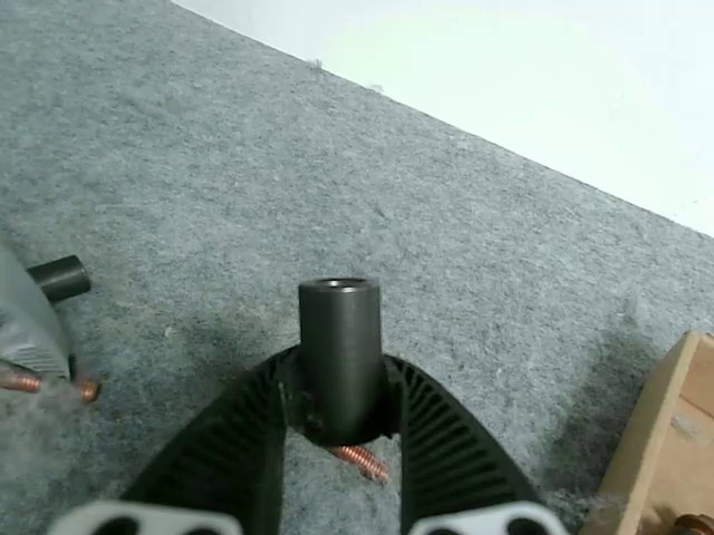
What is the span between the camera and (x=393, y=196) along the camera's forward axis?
341 millimetres

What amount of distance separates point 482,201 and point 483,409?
17.4cm

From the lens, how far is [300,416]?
0.380 feet

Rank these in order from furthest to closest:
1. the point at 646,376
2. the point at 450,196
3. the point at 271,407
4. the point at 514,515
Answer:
the point at 450,196 > the point at 646,376 > the point at 271,407 > the point at 514,515

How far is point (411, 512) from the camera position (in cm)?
8.1

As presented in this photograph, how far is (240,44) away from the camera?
0.452 m

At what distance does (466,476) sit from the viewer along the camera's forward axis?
87 mm

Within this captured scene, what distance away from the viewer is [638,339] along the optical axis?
11.70 inches

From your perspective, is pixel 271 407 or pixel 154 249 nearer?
pixel 271 407

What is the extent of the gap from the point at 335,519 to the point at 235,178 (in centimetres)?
20.8

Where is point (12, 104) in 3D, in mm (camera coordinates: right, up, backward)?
(-224, 103, -314)

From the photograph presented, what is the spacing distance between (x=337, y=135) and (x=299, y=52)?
132 millimetres

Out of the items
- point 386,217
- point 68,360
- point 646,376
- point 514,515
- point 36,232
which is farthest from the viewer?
point 386,217

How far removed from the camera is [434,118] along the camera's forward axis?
43.9 cm

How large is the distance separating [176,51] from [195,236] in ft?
0.738

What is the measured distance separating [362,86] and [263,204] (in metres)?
0.203

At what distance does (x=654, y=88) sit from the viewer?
0.367 m

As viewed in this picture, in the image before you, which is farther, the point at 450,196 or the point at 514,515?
the point at 450,196

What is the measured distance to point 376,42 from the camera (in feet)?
1.412

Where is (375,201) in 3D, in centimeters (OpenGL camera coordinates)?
(0.3, 4.4, -33.3)

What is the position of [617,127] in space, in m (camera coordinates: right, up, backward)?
(0.192, 0.109, -0.391)

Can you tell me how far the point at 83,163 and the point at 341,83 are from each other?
23.4 centimetres

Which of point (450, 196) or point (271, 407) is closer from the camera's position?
point (271, 407)
